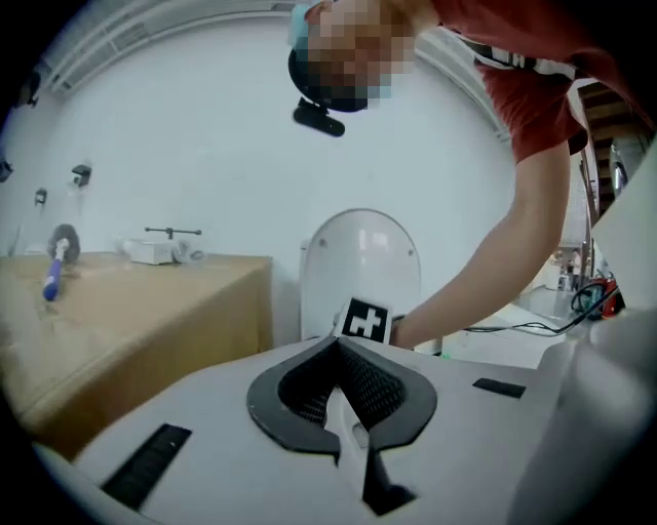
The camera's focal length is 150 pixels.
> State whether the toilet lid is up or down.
The toilet lid is up.
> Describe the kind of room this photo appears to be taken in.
It looks like a bathroom setting with plain white walls.
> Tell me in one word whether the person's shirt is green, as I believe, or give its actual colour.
Red
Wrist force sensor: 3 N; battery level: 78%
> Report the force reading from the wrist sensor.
The wrist force sensor reads 3 N.
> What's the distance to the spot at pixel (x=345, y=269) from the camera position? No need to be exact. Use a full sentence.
As far as I can tell, the spot at pixel (x=345, y=269) is 0.39 meters from the camera.
